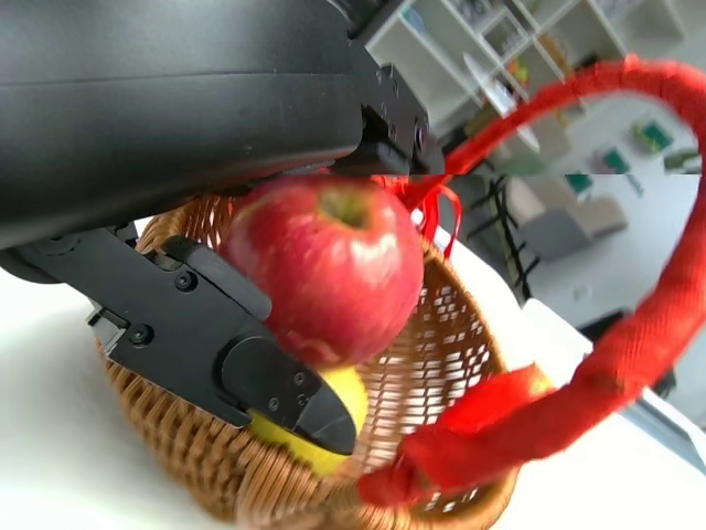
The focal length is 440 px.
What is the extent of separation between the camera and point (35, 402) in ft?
0.58

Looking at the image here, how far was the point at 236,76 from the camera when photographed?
0.219 ft

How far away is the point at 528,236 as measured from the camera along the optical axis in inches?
105.42

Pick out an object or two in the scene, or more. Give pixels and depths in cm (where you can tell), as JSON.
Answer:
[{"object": "apple", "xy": [332, 271]}, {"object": "basket", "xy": [200, 447], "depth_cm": 13.8}]

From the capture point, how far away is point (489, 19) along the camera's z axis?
3514mm

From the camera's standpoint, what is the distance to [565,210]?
8.284 feet

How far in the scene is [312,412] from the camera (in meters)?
0.11

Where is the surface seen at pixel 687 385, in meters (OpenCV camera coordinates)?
(1.553, 0.572, 2.044)

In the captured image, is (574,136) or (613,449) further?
(574,136)

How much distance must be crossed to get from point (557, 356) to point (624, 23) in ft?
12.71

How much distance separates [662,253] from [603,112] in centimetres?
133.0

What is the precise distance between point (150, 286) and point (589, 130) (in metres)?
3.79

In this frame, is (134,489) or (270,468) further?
(134,489)

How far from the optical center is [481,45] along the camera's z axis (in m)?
3.63

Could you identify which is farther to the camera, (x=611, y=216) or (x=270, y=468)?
(x=611, y=216)

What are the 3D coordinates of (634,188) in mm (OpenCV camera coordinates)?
(1770, -493, 2781)

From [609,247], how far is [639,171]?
55.5 centimetres

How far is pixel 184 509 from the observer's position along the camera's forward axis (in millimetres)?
190
